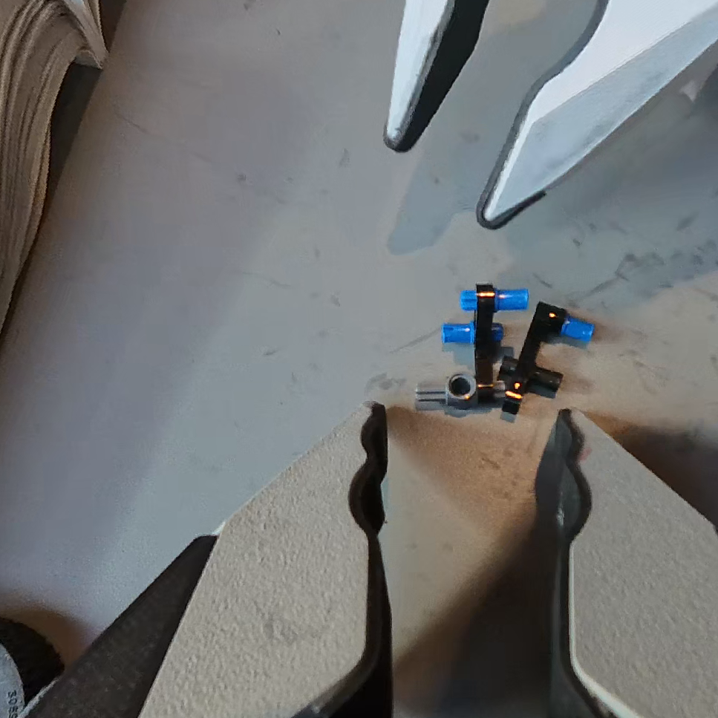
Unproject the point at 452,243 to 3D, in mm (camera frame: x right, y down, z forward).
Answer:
(28, -30, 173)

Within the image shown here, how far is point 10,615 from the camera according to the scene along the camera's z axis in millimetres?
151

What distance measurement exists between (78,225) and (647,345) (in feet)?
0.525

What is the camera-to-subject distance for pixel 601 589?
2.90 inches

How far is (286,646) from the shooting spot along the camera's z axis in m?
0.073

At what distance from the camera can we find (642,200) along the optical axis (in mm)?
168

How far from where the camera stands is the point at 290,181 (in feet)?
0.621

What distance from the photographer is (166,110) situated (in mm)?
206

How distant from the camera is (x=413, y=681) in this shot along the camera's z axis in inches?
5.01

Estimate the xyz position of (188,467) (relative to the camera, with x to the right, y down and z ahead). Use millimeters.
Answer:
(-41, 30, 159)

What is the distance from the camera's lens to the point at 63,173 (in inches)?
7.93

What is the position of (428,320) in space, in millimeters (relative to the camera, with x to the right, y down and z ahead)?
(21, -8, 164)

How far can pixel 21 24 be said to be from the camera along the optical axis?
18.5cm
